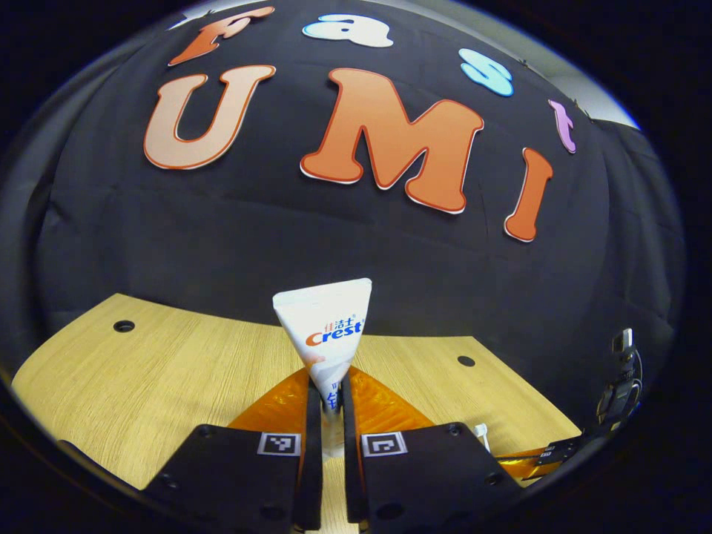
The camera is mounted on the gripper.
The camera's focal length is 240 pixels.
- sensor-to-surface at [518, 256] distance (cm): 57.2
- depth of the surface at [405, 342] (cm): 57.0
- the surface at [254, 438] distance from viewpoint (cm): 5.7
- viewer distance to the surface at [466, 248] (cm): 53.1
